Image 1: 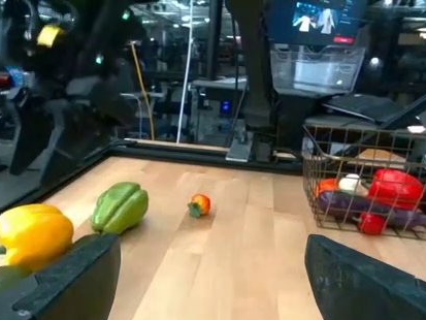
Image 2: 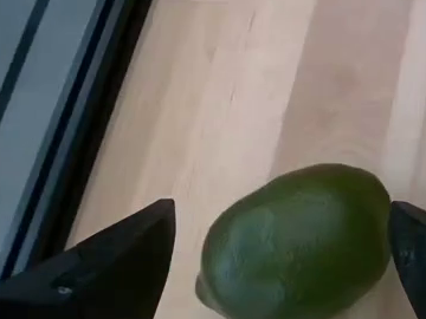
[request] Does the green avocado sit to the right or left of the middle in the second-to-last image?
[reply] left
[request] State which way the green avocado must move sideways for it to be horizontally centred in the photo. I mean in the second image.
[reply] left
